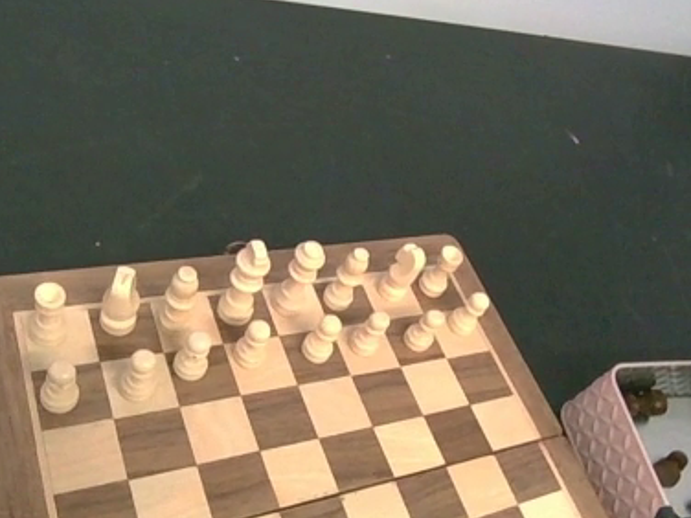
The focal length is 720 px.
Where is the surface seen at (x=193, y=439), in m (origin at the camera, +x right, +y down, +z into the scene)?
(-0.069, 0.082, 0.319)

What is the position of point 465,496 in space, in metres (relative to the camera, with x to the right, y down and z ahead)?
(0.059, 0.117, 0.350)

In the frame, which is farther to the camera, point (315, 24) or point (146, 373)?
point (315, 24)

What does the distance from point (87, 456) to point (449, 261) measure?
0.22 meters

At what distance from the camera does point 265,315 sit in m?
0.38

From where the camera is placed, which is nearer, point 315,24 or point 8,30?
point 8,30

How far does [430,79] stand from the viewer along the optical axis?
2.024 ft

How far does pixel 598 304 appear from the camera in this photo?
0.51 meters

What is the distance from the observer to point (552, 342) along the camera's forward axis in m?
0.47

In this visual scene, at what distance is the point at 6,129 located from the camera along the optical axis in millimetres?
426

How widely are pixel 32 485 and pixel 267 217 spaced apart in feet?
0.73

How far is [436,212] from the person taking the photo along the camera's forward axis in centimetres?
51.4

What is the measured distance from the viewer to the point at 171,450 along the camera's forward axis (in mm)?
312

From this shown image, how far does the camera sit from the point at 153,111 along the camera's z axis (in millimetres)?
479

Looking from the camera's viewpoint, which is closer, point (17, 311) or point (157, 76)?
point (17, 311)

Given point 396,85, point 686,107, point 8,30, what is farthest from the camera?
point 686,107

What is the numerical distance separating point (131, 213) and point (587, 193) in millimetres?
365

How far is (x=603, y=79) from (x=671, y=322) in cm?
29.7

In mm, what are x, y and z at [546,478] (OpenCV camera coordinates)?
(105, 115, 373)

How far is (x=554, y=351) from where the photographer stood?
46.9 cm

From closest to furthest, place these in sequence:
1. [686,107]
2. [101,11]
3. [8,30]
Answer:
[8,30] < [101,11] < [686,107]

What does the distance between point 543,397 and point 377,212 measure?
165 millimetres

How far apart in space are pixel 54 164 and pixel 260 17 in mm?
241
